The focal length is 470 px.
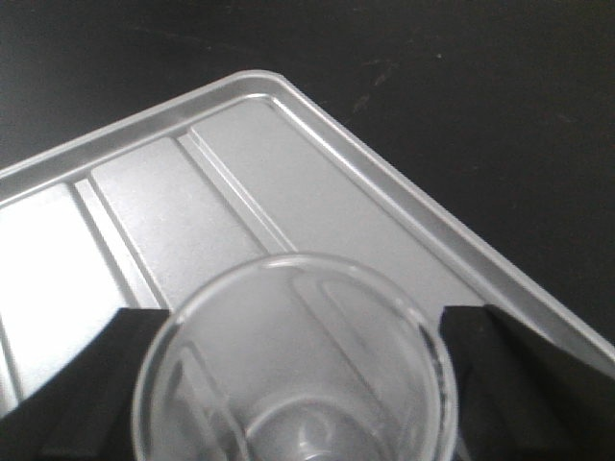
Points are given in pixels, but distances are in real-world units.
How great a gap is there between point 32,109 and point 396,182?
0.600ft

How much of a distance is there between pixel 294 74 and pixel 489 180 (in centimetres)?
11.0

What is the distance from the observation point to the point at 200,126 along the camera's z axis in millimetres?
210

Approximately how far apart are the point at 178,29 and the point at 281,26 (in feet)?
0.193

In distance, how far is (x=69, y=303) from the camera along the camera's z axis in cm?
15.5

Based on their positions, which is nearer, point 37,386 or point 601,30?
point 37,386

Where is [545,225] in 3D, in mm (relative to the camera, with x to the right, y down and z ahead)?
(84, 3, 171)

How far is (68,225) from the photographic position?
0.178 m

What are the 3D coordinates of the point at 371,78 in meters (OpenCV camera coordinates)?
(0.031, -0.068, 0.237)

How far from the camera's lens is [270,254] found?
17.1 cm

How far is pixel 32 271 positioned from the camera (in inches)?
6.43

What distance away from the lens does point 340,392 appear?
0.448ft

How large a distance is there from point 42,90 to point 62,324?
149 mm

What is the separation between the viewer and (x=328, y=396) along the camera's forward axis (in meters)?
0.132

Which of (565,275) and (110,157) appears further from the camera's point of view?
(110,157)

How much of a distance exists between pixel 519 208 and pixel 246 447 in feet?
0.405

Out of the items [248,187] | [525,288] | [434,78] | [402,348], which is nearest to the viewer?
[402,348]

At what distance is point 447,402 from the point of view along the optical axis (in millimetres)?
90

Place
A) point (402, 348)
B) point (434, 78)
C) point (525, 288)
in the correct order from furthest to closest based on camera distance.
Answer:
1. point (434, 78)
2. point (525, 288)
3. point (402, 348)

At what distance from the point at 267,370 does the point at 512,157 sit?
13.0 cm

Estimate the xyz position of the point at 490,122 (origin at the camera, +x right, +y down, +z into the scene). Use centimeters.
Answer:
(8.0, -4.1, 21.1)

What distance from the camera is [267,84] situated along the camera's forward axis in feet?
0.733
